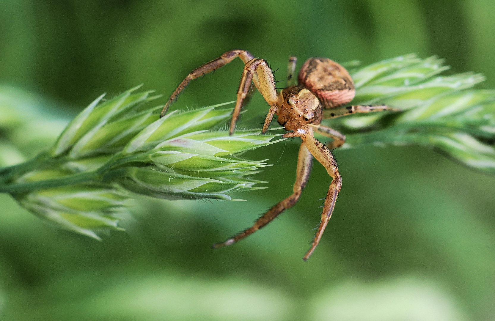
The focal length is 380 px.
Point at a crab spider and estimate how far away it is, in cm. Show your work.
Position in the image: (295, 121)
Edges: (263, 60), (319, 242)
Apparent size = √((319 - 263)² + (242 - 60)²) = 190 px
Actual size ≈ 1.1 cm
Distance = focal length · actual size / apparent size = 380 · 1.1 / 190 = 2.2 cm
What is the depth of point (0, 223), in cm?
2.5
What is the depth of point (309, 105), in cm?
2.2
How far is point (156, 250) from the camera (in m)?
0.029
